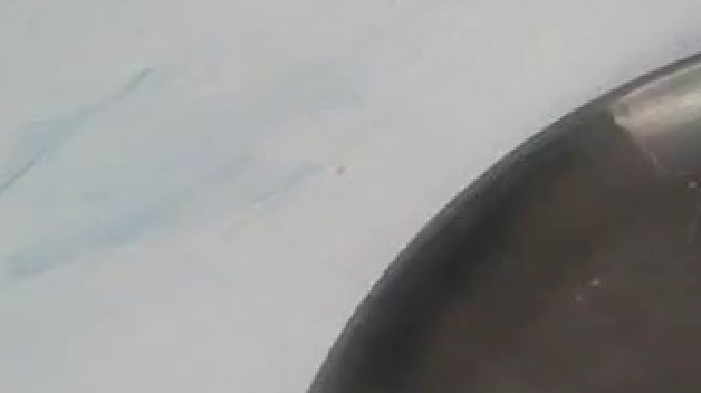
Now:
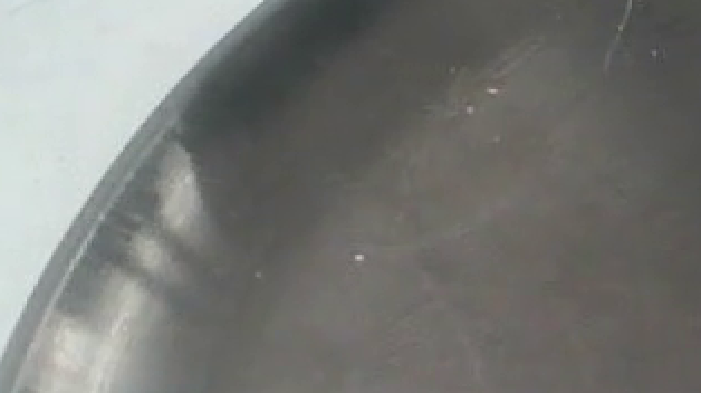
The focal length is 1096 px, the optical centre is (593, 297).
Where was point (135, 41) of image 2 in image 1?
[319, 254]
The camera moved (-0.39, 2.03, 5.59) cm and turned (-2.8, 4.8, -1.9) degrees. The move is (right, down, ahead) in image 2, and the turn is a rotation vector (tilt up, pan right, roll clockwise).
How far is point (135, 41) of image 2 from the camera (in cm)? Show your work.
Same point in image 1: (319, 254)
Lens distortion: small
Without the rotation = (319, 254) rotated by (2.8, -4.8, 1.9) degrees = (221, 188)
Disparity in y = 188 - 41 = 147 px
Pixels from centre = 188 - 297 = -109 px
Depth = (focal length * move down - pixels from centre * move ahead) / disparity = (1096 * 2.03 - (-109) * 5.59) / 147 = (2224.88 - (-609.31)) / 147 = 2834.19 / 147 = 19.3 cm
